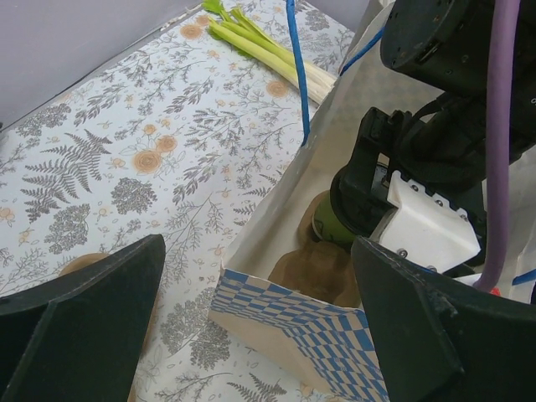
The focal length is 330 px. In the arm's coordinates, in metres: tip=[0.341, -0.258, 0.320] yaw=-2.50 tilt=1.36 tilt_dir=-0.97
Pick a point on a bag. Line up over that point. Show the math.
Bag: pixel (285, 314)
Spot straight below the gripper: (243, 281)
Error right in the image ≈ 0.031 m
Error up in the image ≈ -0.017 m
Image right, in the arm's axes = (cos(yaw), sin(yaw)) = (cos(-2.50), sin(-2.50)) = (-0.801, -0.598)
Image up, in the arm's axes = (-sin(yaw), cos(yaw)) = (0.598, -0.801)
Move = error right × image right + error up × image up = 0.031 × (-0.801, -0.598) + (-0.017) × (0.598, -0.801) = (-0.035, -0.005) m
Target = tip + move = (0.341, -0.258) + (-0.035, -0.005) = (0.306, -0.263) m
Distance to move = √((-0.035)² + (-0.005)²) = 0.035 m
Lined up already (within 0.02 m)? 0.035 ≥ 0.02, so no
